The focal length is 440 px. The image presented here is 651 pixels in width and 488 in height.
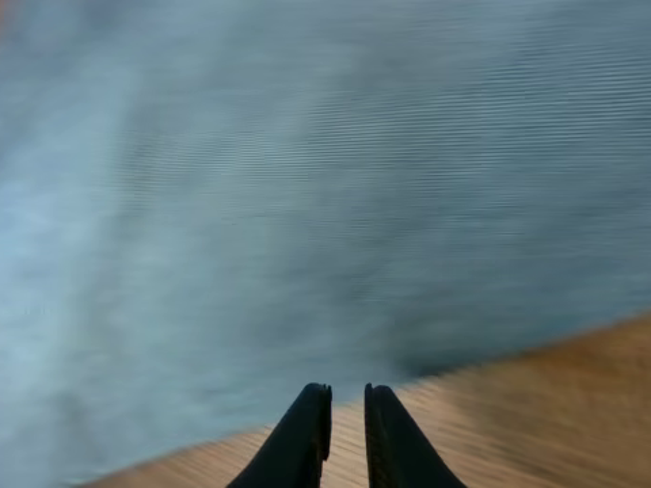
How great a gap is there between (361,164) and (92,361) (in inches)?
6.69

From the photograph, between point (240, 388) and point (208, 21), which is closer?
point (208, 21)

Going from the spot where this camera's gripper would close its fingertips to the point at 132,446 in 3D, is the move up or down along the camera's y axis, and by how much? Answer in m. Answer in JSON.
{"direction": "down", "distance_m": 0.058}

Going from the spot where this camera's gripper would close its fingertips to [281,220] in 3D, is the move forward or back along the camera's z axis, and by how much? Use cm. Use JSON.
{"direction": "forward", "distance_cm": 3.3}

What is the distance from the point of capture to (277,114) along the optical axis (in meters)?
0.121

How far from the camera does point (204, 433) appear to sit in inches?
6.76

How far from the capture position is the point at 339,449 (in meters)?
0.134

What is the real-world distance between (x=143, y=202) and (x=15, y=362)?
0.545 feet

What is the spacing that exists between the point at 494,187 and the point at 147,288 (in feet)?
0.442

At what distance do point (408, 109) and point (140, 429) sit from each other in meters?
0.180

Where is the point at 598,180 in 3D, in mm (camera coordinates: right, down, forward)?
(53, -12, 82)

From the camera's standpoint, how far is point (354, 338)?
123 mm

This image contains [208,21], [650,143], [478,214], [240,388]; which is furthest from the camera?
[240,388]

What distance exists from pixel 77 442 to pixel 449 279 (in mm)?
227

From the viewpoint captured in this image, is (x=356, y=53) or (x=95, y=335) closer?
(x=356, y=53)

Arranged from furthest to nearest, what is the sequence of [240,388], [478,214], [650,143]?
[240,388], [478,214], [650,143]

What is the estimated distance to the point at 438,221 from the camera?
10.2cm

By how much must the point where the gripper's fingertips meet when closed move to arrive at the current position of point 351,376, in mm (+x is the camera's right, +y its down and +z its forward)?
(3, 3, 31)

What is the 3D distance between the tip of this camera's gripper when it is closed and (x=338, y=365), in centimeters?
3.3

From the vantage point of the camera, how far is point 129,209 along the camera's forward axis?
0.551 feet

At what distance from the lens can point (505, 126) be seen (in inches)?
3.53

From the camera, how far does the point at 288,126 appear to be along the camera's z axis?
0.395 feet

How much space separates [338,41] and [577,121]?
0.189 feet

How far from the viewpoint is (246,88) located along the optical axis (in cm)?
12.6

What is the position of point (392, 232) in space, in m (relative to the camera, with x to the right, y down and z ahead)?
(0.017, -0.003, 0.109)

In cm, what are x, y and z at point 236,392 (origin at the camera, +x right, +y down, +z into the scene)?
(-3.1, 5.2, 15.6)
